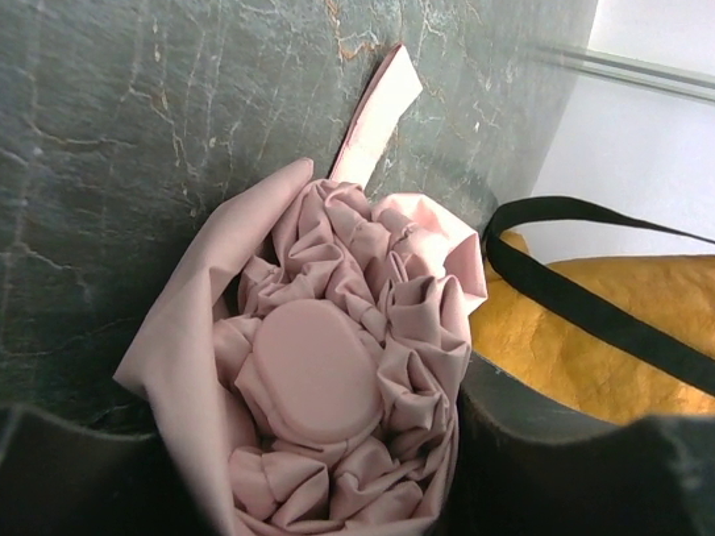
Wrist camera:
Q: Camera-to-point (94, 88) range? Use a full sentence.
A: The camera is separated from point (94, 88) by 7.4 cm.
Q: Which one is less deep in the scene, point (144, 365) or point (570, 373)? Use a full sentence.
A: Measured from the camera, the closer of point (144, 365) and point (570, 373) is point (144, 365).
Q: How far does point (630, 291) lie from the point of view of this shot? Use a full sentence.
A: Point (630, 291) appears at a camera distance of 44.3 cm.
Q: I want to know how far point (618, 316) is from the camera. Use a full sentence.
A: Point (618, 316) lies at roughly 42.5 cm from the camera.
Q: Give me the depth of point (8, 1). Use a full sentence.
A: The picture puts point (8, 1) at a depth of 6.0 cm.
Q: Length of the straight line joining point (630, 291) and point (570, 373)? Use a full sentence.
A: From point (630, 291) to point (570, 373) it is 8.7 cm.
